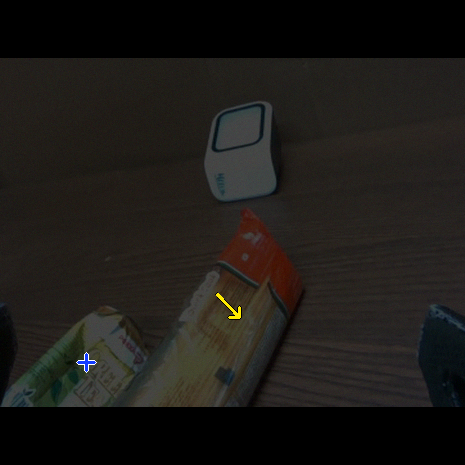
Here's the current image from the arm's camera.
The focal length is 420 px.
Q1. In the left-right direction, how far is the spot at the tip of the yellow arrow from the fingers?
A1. right by 16 millimetres

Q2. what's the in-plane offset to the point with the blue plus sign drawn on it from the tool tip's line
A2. left by 99 millimetres, down by 190 millimetres

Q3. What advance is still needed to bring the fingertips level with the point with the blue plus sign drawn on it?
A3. 154 millimetres

